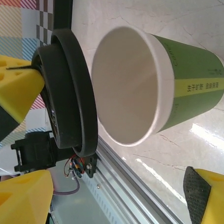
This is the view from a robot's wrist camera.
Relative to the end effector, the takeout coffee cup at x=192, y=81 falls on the right.
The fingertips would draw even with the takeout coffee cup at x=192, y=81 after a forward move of 5.8 centimeters.
